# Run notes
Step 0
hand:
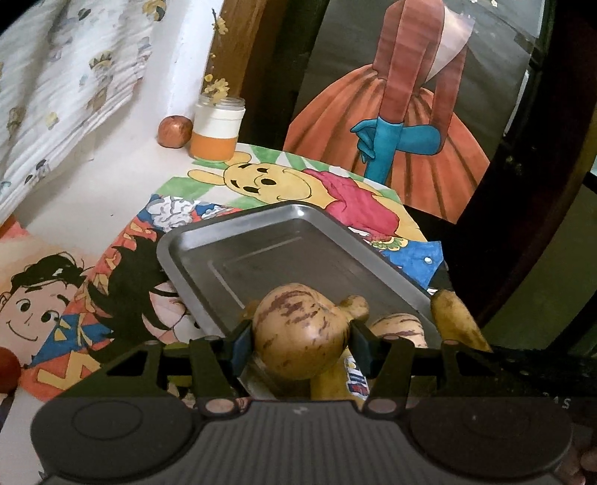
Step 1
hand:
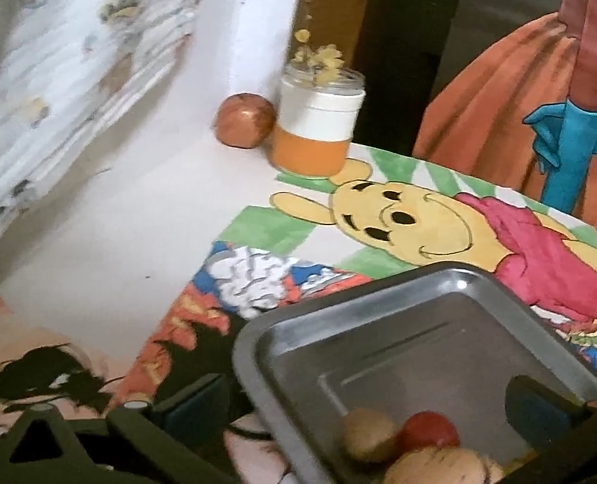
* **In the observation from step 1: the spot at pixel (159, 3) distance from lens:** 28.0 cm
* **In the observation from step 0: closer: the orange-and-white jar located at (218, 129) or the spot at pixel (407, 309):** the spot at pixel (407, 309)
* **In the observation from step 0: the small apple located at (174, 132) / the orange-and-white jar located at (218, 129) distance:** 9.4 cm
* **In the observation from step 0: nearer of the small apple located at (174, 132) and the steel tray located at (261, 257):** the steel tray
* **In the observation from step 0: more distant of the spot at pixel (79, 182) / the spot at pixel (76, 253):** the spot at pixel (79, 182)
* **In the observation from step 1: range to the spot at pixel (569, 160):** 61.6 cm
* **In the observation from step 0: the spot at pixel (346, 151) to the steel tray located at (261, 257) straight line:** 55.3 cm
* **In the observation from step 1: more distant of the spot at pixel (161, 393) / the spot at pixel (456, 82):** the spot at pixel (456, 82)
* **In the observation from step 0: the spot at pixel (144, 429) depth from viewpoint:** 4.5 cm
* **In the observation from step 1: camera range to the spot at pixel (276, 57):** 48.8 cm
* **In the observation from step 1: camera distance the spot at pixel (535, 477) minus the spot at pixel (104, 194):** -29.0 cm
